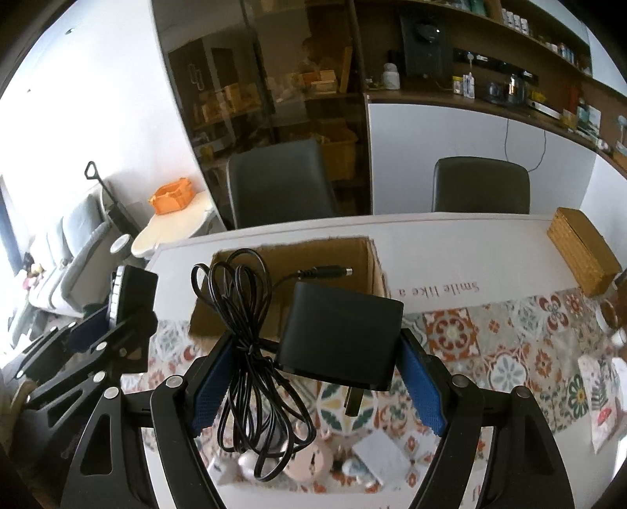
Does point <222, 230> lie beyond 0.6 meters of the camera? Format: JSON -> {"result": true}
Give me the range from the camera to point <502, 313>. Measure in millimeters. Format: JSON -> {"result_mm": 350}
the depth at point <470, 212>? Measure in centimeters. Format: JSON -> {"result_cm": 56.3}
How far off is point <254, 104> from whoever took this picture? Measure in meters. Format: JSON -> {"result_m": 0.874}
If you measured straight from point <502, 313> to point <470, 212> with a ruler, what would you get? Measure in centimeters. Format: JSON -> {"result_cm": 33.2}
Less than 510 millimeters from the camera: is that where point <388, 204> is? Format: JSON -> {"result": false}
